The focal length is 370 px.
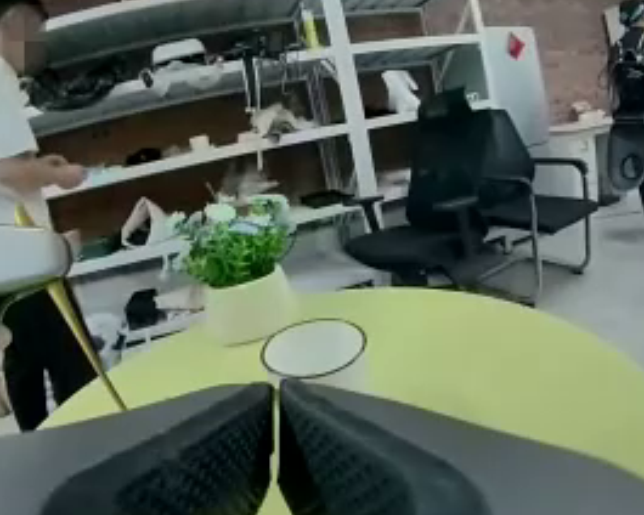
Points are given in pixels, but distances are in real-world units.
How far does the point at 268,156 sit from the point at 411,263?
144.1 centimetres

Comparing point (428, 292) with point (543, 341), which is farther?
point (428, 292)

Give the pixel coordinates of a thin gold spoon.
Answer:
[86, 343]

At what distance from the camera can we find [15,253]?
138 millimetres

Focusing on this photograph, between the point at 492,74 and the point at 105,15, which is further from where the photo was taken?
the point at 492,74

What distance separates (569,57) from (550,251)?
2.532 m

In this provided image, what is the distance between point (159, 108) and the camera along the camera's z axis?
2.209 metres

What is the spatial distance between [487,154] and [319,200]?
1.006 m

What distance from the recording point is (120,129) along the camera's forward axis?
2.172 meters

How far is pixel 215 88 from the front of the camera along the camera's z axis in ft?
6.967

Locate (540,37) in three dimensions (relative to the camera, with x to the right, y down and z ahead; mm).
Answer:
(2366, -2193, 3200)

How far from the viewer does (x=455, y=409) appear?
34.9 centimetres

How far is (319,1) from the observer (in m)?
2.090

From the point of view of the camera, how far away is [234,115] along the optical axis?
238.3 centimetres

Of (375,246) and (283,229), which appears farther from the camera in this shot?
(375,246)

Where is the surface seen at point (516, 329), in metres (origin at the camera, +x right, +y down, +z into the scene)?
(0.243, 0.093, 0.446)

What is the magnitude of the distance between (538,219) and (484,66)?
1.168 meters

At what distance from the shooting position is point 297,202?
2483 millimetres

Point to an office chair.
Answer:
(467, 193)
